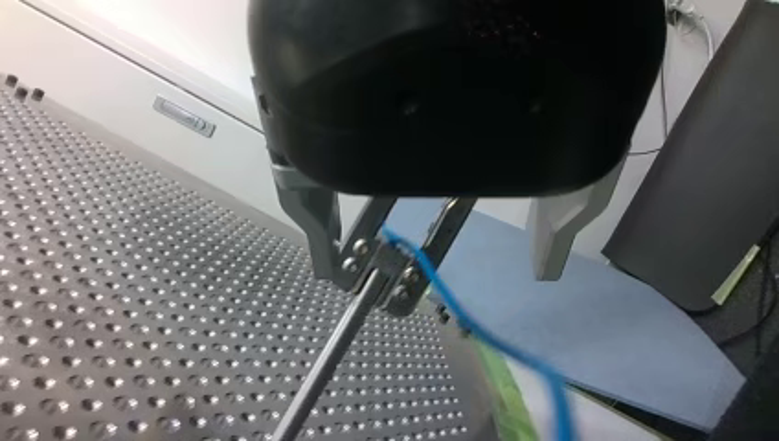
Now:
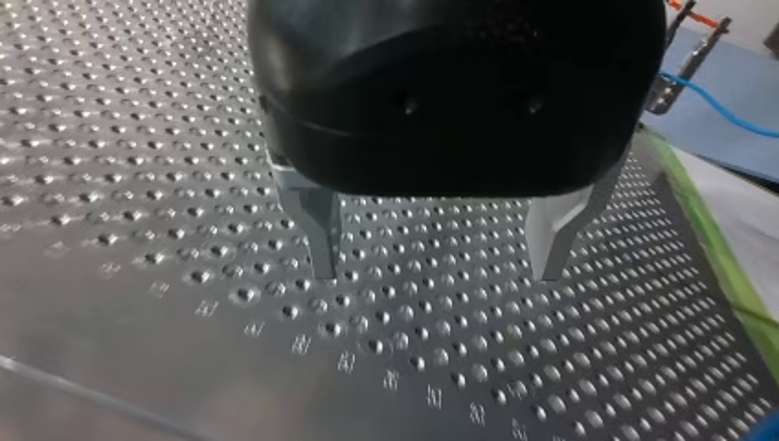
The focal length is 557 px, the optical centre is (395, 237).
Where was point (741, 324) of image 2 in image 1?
out of view
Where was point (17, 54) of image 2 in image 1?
out of view
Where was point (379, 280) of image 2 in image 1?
out of view
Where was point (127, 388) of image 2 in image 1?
out of view
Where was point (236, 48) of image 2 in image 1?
out of view
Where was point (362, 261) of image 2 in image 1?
out of view
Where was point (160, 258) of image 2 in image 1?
out of view
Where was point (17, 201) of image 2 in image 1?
out of view
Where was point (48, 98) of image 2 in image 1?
out of view
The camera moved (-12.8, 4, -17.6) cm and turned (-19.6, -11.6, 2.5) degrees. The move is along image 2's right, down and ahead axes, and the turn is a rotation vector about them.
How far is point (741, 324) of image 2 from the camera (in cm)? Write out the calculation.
Same point in image 1: out of view, so can't triangulate
Estimated depth ≈ 40.8 cm
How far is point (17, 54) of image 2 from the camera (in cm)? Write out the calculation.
Same point in image 1: out of view, so can't triangulate
Estimated depth ≈ 31.0 cm
